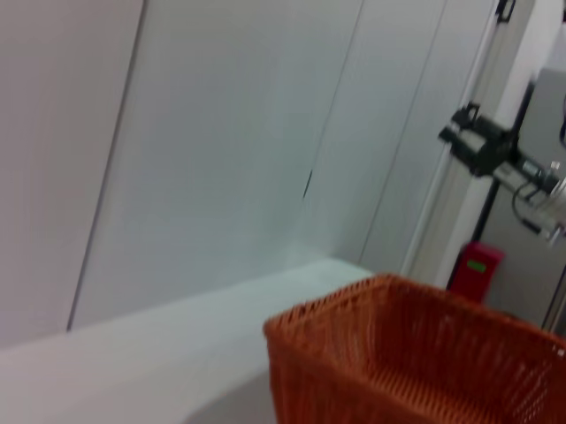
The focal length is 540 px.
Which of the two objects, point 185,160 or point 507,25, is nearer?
point 185,160

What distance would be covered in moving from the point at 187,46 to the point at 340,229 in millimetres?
590

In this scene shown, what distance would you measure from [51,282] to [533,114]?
5.841ft

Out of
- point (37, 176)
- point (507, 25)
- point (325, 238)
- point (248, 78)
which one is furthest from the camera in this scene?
point (507, 25)

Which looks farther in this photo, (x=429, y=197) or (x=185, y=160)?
(x=429, y=197)

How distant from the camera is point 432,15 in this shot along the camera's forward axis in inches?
40.47

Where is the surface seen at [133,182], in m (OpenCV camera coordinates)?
(-0.147, -0.033, 0.552)

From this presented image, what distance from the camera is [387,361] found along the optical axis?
0.642m

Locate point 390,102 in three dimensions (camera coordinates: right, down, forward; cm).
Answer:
(21.3, -21.0, 101.7)

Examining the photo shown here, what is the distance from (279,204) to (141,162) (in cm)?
30.2

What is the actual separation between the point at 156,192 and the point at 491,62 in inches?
45.15

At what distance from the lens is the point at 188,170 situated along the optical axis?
614mm

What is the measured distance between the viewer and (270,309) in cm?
77.5

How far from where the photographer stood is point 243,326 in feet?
2.283

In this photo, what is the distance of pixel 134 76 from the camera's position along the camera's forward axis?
504mm

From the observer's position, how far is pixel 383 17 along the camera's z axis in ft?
2.822

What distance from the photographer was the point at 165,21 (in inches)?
19.97

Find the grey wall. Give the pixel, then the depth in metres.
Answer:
[222,150], 0.650 metres
